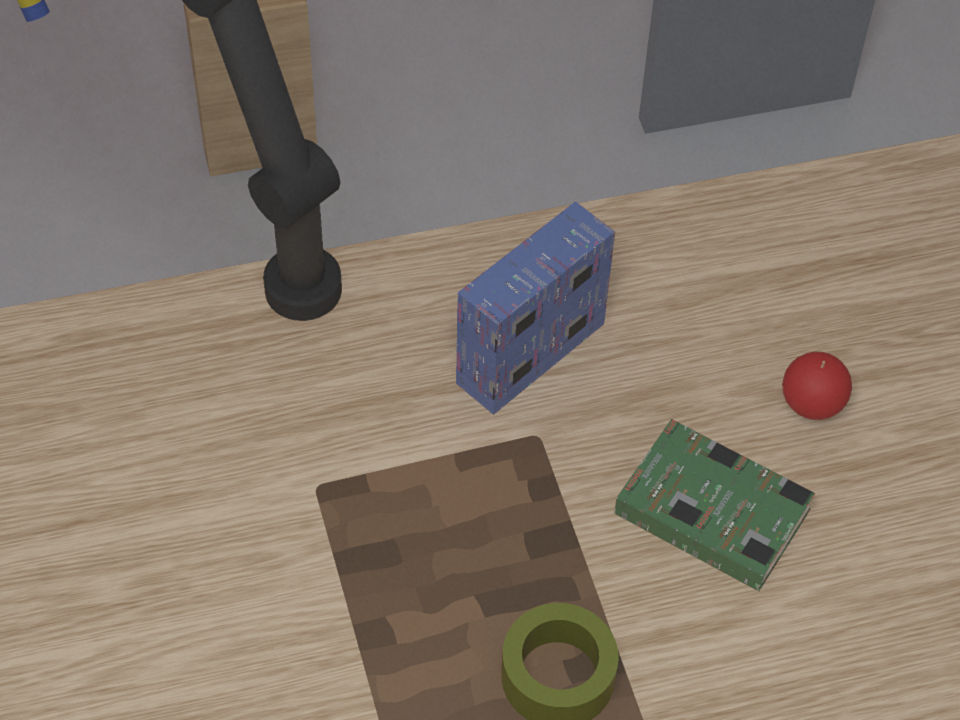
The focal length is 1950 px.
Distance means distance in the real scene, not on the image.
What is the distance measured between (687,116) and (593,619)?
179.7 centimetres

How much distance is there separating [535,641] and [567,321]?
0.369 m

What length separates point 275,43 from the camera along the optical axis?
10.746 feet

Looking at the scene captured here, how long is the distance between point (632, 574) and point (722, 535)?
0.332 ft

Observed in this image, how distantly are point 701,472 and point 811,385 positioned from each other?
15.5 centimetres

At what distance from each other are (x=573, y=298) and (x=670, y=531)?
0.897 feet

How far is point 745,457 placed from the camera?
207.3 cm

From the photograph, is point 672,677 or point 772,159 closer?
point 672,677

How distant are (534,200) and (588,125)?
0.686 feet

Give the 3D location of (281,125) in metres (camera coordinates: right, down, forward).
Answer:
(-0.203, -0.240, 2.003)

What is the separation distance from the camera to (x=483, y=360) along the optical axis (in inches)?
81.69

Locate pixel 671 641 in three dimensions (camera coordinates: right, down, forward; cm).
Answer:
(19.4, 28.5, 198.0)

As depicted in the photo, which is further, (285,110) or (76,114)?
(76,114)

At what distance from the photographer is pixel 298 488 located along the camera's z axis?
2077 millimetres

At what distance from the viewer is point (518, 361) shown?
82.59 inches

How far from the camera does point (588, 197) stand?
349.3 centimetres

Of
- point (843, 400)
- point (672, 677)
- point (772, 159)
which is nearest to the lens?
point (672, 677)

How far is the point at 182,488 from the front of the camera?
207.4 cm

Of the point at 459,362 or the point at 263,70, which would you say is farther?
the point at 459,362

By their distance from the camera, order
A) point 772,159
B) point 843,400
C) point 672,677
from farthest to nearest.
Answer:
point 772,159
point 843,400
point 672,677

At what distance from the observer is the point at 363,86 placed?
3640 mm

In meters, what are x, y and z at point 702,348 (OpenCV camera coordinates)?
(0.250, -0.013, 2.196)

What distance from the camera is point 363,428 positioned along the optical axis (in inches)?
83.60
